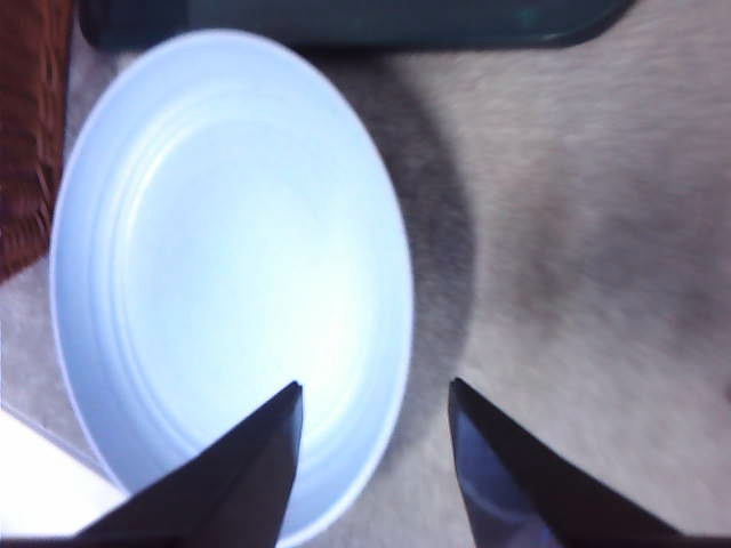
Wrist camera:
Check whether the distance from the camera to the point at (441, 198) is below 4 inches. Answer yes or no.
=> No.
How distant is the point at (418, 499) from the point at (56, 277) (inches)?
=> Roughly 7.6 inches.
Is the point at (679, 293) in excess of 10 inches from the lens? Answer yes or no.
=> No.
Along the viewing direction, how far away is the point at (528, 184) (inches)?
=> Roughly 6.3 inches.
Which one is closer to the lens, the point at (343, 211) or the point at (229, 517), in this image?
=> The point at (229, 517).
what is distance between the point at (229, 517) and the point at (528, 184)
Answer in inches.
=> Roughly 5.0 inches.
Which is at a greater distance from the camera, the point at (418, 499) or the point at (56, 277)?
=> The point at (56, 277).
